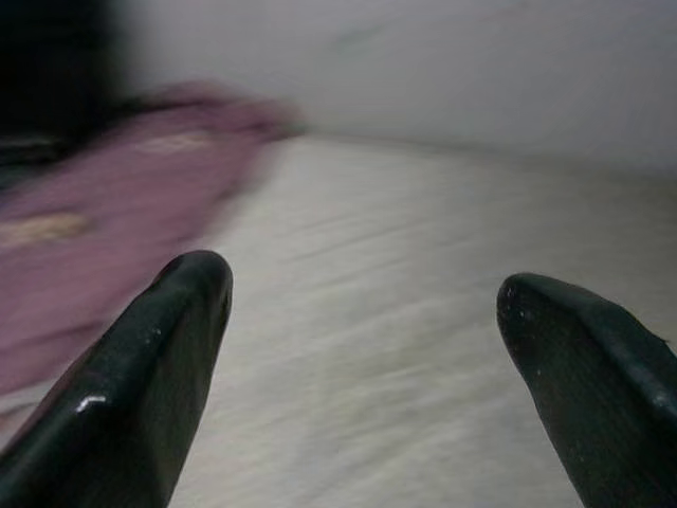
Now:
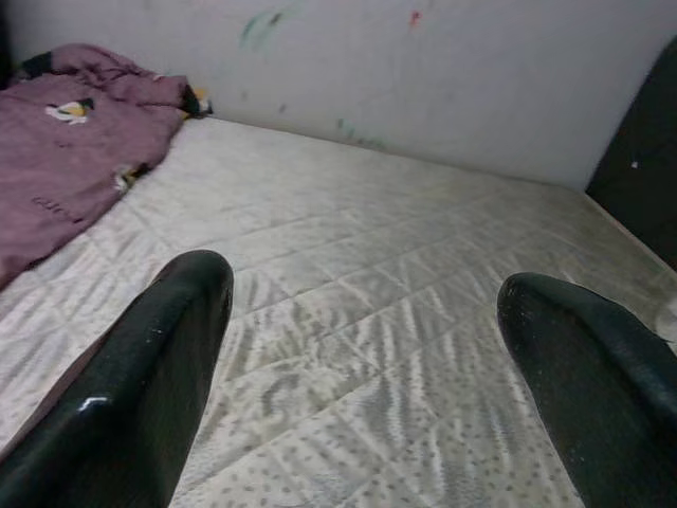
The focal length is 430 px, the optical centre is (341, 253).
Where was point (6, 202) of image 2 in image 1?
[142, 225]
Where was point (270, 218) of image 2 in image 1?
[372, 228]
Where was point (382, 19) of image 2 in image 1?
[470, 22]
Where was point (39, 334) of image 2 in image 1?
hidden
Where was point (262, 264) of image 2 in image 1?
[371, 272]
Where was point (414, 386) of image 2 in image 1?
hidden
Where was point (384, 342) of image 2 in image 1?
hidden
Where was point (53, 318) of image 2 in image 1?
hidden
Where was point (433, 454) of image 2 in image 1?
hidden
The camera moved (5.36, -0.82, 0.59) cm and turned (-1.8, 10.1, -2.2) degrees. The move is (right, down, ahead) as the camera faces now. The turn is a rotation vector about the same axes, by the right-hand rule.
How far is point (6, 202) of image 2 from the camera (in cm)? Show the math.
In image 1: (142, 225)
Lens distortion: small
Without the rotation = (142, 225) rotated by (1.8, -10.1, 2.2) degrees = (42, 198)
Parallax in x = 42 - 6 = 36 px
Pixels from centre = 42 - 341 = -299 px
Depth = (focal length * move right - pixels from centre * move ahead) / parallax = (430 * 5.36 - (-299) * 0.59) / 36 = (2304.8 - (-176.41)) / 36 = 2481.21 / 36 = 68.9 cm
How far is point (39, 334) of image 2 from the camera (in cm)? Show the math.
In image 1: hidden, so can't triangulate
Estimated depth: about 51.6 cm
